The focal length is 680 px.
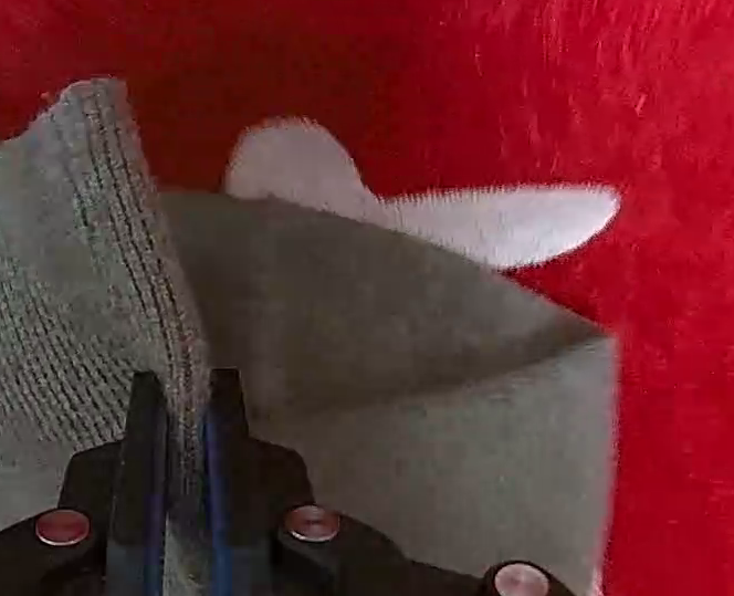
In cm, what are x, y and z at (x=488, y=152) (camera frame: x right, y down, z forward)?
(3.5, -4.0, 18.9)

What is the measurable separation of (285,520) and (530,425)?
6.7 cm

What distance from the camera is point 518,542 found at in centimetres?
12.8

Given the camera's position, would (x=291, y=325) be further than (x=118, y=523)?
Yes

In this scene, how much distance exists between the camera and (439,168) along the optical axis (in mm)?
188

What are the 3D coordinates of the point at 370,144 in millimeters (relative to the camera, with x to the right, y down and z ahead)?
(2, -43, 189)

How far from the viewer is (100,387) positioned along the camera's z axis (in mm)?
123

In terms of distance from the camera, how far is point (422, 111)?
187 mm

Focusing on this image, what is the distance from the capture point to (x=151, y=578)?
7.3 cm

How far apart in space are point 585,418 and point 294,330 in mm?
68

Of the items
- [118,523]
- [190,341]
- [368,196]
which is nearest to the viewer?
[118,523]

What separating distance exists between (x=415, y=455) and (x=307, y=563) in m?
0.056

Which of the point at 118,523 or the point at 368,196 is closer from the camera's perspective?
the point at 118,523

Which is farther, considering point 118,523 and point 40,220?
point 40,220

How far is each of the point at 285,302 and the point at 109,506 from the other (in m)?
0.081

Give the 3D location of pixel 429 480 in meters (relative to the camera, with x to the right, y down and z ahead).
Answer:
(0.013, 0.035, 0.130)

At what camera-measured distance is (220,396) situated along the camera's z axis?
11.0 centimetres

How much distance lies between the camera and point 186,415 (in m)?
0.110

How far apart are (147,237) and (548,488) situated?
9.3 centimetres

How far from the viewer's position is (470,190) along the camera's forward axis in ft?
0.616

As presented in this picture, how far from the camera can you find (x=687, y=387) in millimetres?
181

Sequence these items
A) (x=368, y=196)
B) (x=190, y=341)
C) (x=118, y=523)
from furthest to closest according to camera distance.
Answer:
1. (x=368, y=196)
2. (x=190, y=341)
3. (x=118, y=523)

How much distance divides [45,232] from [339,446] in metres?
0.071
